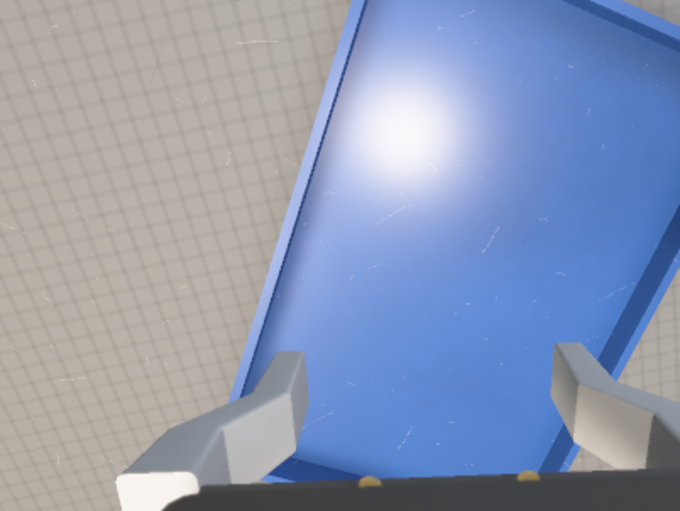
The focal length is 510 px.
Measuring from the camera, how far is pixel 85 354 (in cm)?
31.3

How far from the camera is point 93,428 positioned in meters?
0.329

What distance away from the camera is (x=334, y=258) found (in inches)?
11.01

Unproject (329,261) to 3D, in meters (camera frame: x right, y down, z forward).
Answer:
(-0.005, 0.003, 0.280)

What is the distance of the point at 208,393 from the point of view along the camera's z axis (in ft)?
1.036

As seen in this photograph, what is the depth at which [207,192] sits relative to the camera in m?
0.277

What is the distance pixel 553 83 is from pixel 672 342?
17.0 cm

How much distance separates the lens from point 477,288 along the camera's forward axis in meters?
0.278

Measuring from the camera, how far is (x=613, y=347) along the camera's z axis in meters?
0.274

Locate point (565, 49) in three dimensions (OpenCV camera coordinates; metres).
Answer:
(0.110, -0.100, 0.236)

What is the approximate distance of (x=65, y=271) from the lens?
0.298 m
